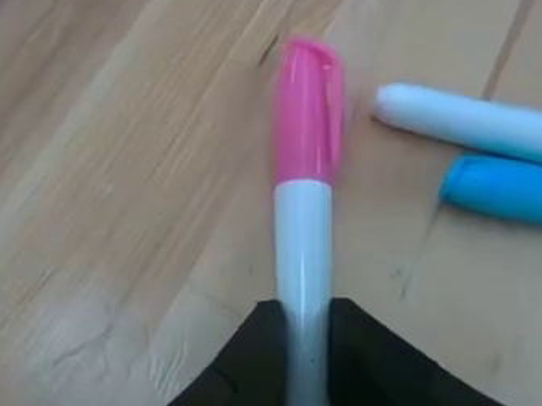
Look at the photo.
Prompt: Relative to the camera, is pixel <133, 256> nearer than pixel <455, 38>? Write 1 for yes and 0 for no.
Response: 1

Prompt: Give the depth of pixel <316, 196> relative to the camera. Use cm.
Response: 11.0 cm

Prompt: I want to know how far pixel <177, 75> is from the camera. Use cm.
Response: 12.7 cm

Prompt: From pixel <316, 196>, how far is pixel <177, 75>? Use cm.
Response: 4.7 cm

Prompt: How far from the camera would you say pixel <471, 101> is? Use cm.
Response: 12.1 cm

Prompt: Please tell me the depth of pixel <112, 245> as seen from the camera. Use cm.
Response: 11.1 cm

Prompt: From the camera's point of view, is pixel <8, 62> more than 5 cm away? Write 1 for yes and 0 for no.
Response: 1

